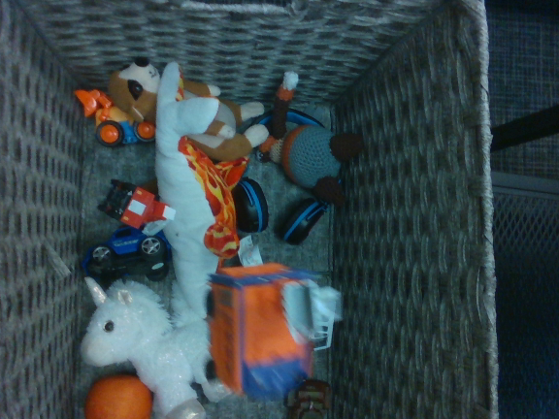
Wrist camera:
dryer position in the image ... Dryer not found
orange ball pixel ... (117, 407)
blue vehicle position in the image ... (130, 254)
